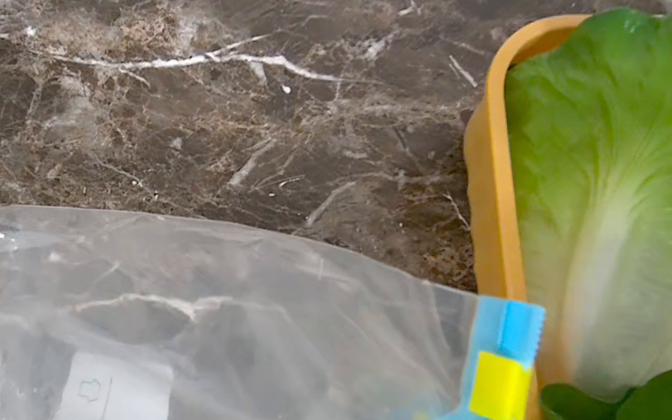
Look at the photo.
Query: Check whether the distance from the camera to the spot at pixel (381, 144) is below 90 cm.
Result: Yes.
Query: From the camera's point of view, is the spot at pixel (653, 86) or the spot at pixel (421, 250) farther away?
Result: spot at pixel (421, 250)
Query: What distance is there between the spot at pixel (0, 155) and the spot at pixel (421, 250) (centimeters)? Leave out the unit.
Result: 27.5
Query: Measure the straight-line distance from the spot at pixel (79, 64) to the spot at pixel (651, 330). [centimeters] Leave out the unit.
Result: 34.4
Query: Camera distance of the spot at pixel (511, 266) (centimeters)? Leave out the unit.
Result: 29.9
Query: How far apart are the spot at pixel (511, 266) and the spot at pixel (381, 144) in real space, point to point (centimeters)? Leave out the unit.
Result: 12.0
